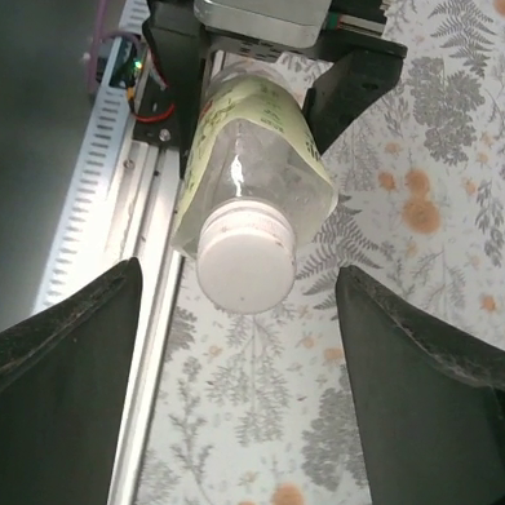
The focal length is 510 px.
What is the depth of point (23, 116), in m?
0.55
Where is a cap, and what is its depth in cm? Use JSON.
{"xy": [244, 261], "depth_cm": 14.9}
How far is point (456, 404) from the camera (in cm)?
6.3
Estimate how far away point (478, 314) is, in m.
0.55
